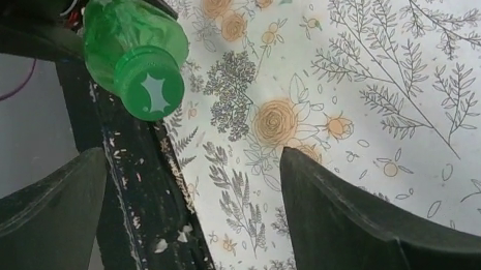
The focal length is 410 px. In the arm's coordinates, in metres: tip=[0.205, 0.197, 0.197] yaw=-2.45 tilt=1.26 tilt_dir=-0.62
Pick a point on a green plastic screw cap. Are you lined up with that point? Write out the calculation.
Green plastic screw cap: at (149, 83)
Where the gripper would land if lowered straight down: (358, 191)
Gap right in the picture ≈ -0.030 m
Gap up in the picture ≈ 0.036 m
Picture right, in the arm's axes = (cos(yaw), sin(yaw)) = (cos(-2.45), sin(-2.45)) = (-0.770, -0.638)
Picture up, in the arm's axes = (-sin(yaw), cos(yaw)) = (0.638, -0.770)
Move = gap right · picture right + gap up · picture up = -0.030 · (-0.770, -0.638) + 0.036 · (0.638, -0.770) = (0.046, -0.009) m
Target = tip + move = (0.205, 0.197) + (0.046, -0.009) = (0.251, 0.188) m
Length of the move = √(0.046² + (-0.009)²) = 0.047 m
Lined up (within 0.02 m)? 0.047 ≥ 0.02, so no
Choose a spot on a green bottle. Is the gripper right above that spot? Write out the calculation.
Green bottle: at (136, 47)
Where the gripper would land if lowered straight down: (358, 191)
Gap right in the picture ≈ -0.048 m
Gap up in the picture ≈ 0.062 m
Picture right, in the arm's axes = (cos(yaw), sin(yaw)) = (cos(-2.45), sin(-2.45)) = (-0.770, -0.638)
Picture up, in the arm's axes = (-sin(yaw), cos(yaw)) = (0.638, -0.770)
Move = gap right · picture right + gap up · picture up = -0.048 · (-0.770, -0.638) + 0.062 · (0.638, -0.770) = (0.077, -0.017) m
Target = tip + move = (0.205, 0.197) + (0.077, -0.017) = (0.282, 0.180) m
Length of the move = √(0.077² + (-0.017)²) = 0.079 m
Lined up (within 0.02 m)? 0.079 ≥ 0.02, so no
